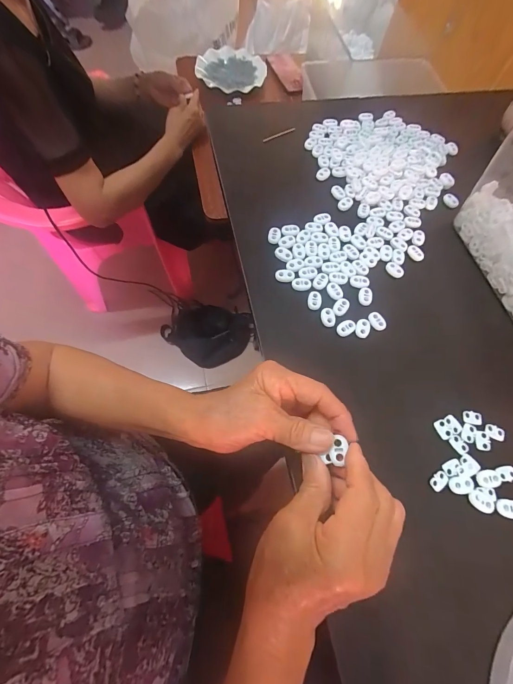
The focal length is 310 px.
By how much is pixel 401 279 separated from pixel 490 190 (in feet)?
0.521

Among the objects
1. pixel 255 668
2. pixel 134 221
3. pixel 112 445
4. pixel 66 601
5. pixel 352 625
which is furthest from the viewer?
pixel 134 221

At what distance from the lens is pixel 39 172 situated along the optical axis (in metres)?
0.659

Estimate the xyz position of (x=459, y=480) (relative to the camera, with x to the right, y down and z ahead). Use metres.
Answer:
(0.192, 0.130, 0.292)

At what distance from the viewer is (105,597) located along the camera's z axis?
0.227 m

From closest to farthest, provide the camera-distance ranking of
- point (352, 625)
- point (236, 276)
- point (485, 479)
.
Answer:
point (352, 625), point (485, 479), point (236, 276)

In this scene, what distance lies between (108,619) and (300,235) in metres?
0.400

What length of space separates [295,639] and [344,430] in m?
0.129

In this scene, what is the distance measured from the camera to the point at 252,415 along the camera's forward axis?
225 millimetres

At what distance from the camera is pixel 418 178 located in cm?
42.9

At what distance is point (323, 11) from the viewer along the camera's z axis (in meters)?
0.954

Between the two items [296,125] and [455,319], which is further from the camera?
[296,125]

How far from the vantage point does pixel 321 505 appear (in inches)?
8.22

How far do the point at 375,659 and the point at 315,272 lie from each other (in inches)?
14.04

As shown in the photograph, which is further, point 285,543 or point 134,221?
point 134,221

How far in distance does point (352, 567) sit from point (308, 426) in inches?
3.57

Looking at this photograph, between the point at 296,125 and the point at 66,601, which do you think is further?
the point at 296,125

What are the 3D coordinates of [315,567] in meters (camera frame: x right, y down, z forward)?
(0.032, 0.125, 0.172)

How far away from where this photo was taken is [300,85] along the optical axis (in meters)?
0.846

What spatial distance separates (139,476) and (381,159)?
50.1cm

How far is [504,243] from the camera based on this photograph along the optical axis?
351 millimetres

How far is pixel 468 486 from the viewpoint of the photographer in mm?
291

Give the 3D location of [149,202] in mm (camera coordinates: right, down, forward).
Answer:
(-294, -383, 850)
